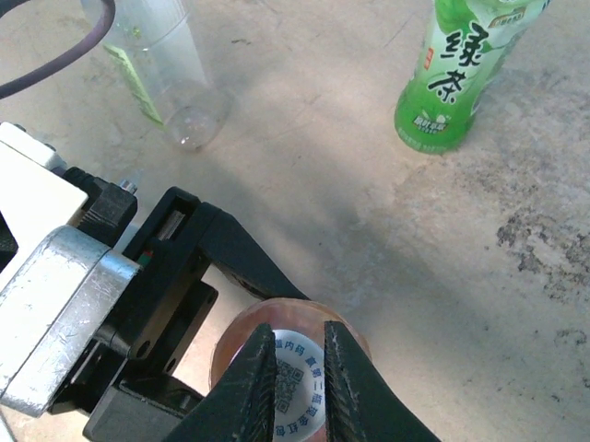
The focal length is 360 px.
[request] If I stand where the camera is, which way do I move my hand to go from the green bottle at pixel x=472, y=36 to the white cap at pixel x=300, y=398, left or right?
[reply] left
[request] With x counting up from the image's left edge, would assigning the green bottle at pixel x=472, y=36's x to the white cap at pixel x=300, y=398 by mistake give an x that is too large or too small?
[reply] too large
